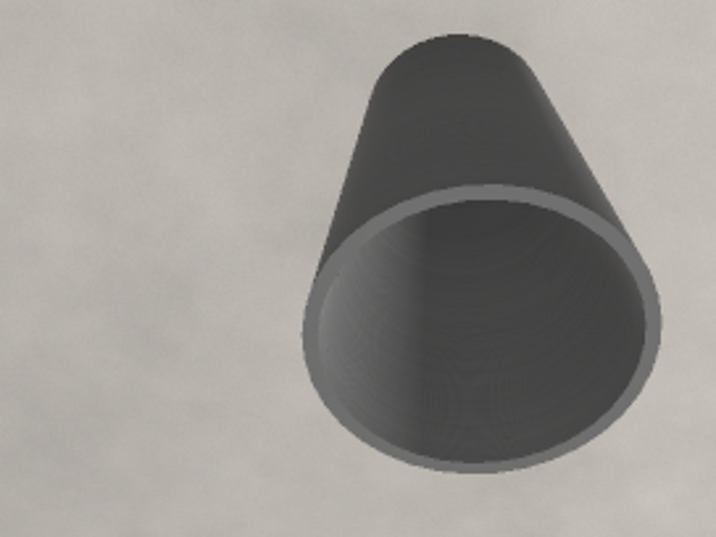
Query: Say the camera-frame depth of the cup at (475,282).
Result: 26.4 cm
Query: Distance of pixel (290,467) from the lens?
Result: 35.5 cm
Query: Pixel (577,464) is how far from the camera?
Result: 35.2 cm
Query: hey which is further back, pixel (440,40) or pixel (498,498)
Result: pixel (498,498)
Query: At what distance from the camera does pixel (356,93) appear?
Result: 28.1 cm
